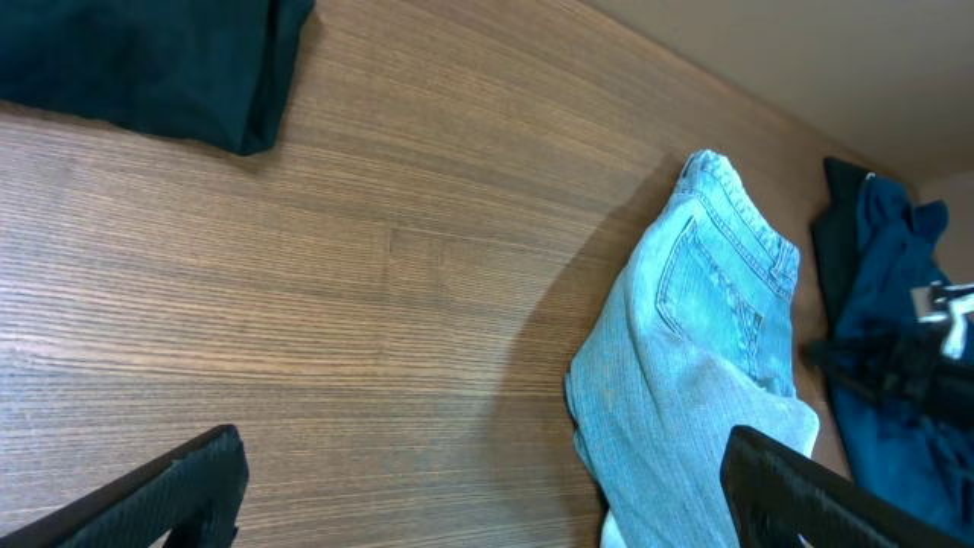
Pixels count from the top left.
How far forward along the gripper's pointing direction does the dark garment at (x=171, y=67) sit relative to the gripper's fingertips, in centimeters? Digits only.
18.0

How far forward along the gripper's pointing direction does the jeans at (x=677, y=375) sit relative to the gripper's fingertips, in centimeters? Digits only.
17.6

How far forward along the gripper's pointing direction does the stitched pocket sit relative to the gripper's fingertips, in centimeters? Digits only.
28.6

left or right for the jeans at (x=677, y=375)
right

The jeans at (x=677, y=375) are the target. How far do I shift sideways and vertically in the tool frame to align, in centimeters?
11.8 to the right; 11.7 down

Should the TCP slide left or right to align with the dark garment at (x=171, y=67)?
left

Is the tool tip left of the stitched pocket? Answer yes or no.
yes

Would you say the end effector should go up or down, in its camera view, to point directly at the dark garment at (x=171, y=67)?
up

